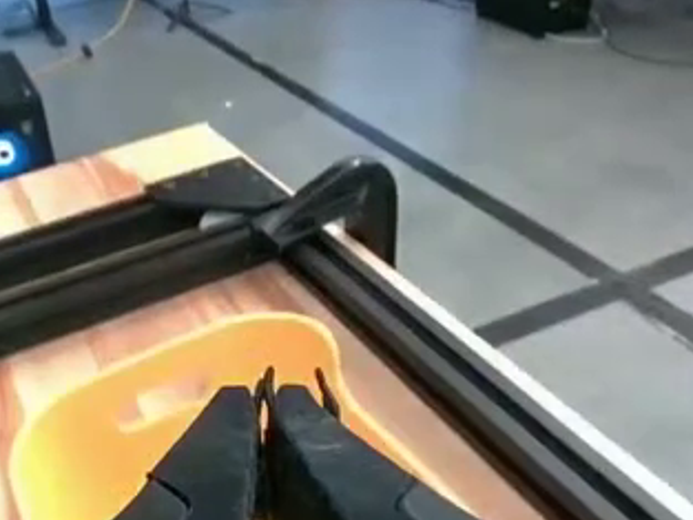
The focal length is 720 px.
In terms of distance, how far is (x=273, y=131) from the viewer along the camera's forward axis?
2.578 m

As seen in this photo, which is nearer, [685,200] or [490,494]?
[490,494]

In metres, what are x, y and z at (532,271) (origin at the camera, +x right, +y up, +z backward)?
(0.434, -0.030, -1.854)

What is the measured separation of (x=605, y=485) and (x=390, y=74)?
2.901 m

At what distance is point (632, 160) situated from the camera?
233.2 centimetres

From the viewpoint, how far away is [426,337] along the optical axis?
294mm

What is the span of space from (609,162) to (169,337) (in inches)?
86.58

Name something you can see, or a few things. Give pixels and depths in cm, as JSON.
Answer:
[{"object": "orange plastic bin", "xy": [145, 410], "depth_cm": 22.6}]

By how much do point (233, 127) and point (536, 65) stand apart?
122.8cm

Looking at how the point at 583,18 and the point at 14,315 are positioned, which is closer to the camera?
the point at 14,315

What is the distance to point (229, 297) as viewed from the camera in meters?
0.338

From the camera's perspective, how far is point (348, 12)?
377.5cm

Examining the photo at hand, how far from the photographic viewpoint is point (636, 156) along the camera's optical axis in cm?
234.7

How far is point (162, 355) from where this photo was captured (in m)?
0.218

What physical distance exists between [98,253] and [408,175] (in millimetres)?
1969

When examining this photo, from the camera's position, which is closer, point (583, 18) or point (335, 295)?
point (335, 295)

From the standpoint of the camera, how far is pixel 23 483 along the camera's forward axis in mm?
171

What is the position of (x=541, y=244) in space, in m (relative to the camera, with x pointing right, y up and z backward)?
(0.479, 0.036, -1.959)
